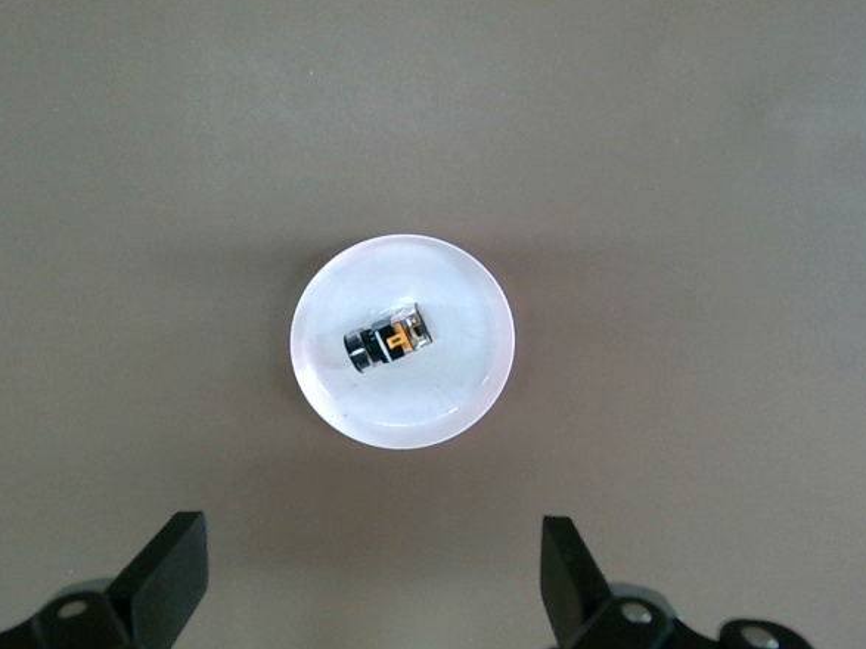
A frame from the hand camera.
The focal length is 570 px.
Operator: Which direction along the image's vertical axis must the gripper shift to point at the orange switch near column 391, row 341?
[A] up
[B] down
Robot: A
Operator: what sideways move puts the gripper in line with the pale pink plate near column 443, row 409?
[A] 3.7 centimetres left
[B] 3.7 centimetres right
Robot: B
Operator: What's the forward offset of the pale pink plate near column 443, row 409 from the fingertips along the tool axis?
[A] 33.3 centimetres
[B] 15.5 centimetres
[C] 7.2 centimetres
[D] 3.4 centimetres
Robot: A
Operator: In the direction the fingers point, how far is the orange switch near column 391, row 341 ahead of the jaws?
[A] 29.0 centimetres
[B] 61.4 centimetres
[C] 13.7 centimetres
[D] 6.5 centimetres
Robot: A
